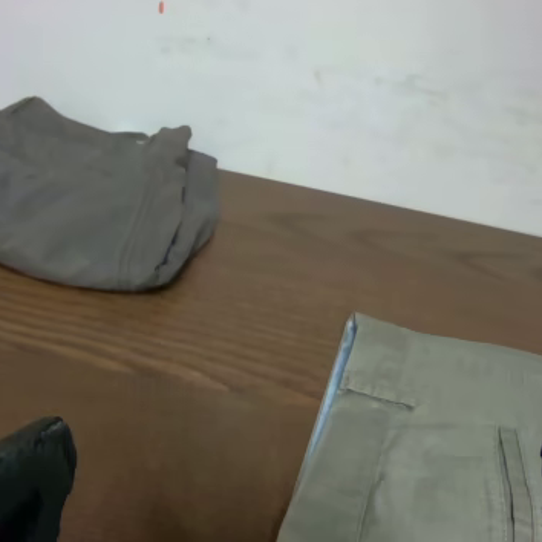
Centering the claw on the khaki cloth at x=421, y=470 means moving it 2.6 inches to the right and 6.5 inches down.
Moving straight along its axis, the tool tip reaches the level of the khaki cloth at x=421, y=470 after 5.5 inches.
